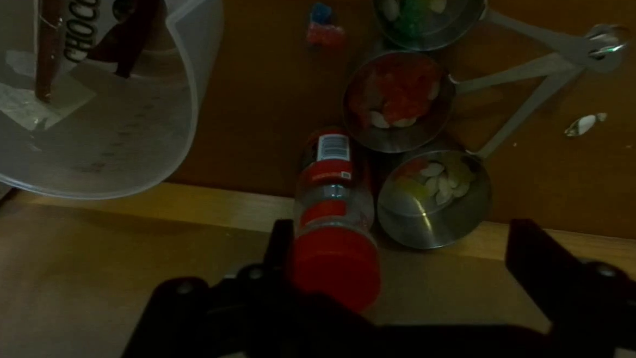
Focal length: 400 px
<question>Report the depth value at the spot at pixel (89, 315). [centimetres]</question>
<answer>23.8 cm</answer>
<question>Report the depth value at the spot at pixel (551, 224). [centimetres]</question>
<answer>35.0 cm</answer>
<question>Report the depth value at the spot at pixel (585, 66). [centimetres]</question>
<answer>22.5 cm</answer>
